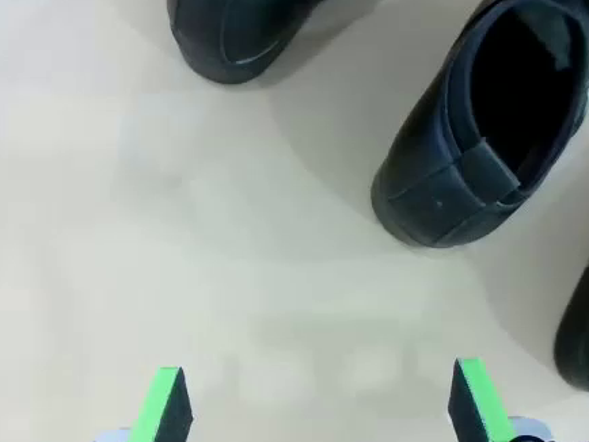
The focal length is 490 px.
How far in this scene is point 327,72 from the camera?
29.0cm

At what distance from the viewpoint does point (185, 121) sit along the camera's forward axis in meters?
0.274

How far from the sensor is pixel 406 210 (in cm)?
23.2

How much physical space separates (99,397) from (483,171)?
22.1 cm

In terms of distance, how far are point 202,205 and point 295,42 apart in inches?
4.53

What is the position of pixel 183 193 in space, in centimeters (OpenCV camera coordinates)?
(-6.1, -1.5, 26.7)

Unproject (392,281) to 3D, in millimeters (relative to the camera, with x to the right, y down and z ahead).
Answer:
(55, 34, 272)

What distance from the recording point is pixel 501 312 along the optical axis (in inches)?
10.91

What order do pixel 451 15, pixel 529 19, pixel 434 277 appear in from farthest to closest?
pixel 451 15 → pixel 434 277 → pixel 529 19

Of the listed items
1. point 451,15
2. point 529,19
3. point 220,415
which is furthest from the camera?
point 451,15

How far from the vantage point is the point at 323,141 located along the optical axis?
282mm

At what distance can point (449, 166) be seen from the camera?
0.196 m

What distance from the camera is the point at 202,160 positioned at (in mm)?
272

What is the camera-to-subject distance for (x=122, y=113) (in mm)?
271

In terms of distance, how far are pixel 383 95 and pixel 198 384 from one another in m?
0.198

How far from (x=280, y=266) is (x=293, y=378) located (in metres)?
0.061

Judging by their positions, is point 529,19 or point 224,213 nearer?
point 529,19

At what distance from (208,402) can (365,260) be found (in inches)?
4.55

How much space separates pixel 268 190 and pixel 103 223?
0.093m

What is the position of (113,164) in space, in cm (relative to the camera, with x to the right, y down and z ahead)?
(-10.2, -3.2, 26.5)

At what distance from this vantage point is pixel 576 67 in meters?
0.215

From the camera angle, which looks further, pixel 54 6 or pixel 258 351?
pixel 54 6

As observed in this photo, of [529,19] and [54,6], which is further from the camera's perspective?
[54,6]
